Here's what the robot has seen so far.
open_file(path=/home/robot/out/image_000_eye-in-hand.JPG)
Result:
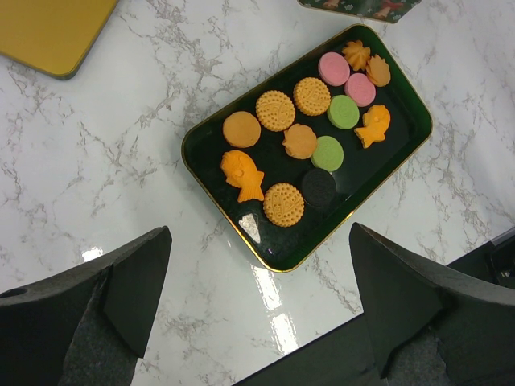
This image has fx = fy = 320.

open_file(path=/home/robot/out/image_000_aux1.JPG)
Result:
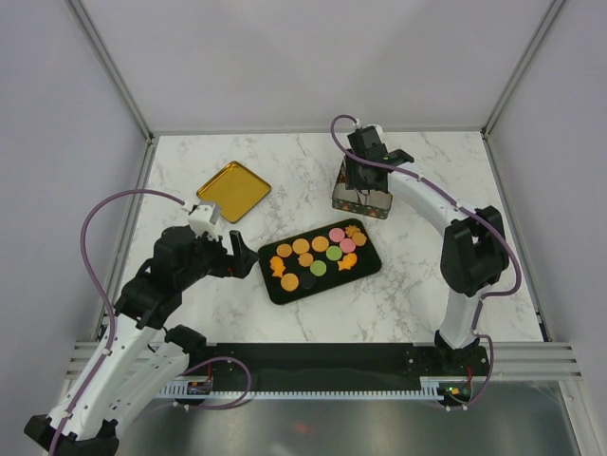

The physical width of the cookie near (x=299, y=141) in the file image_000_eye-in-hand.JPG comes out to four centimetres.
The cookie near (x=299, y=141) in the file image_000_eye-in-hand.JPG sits thirty-six centimetres from the camera.
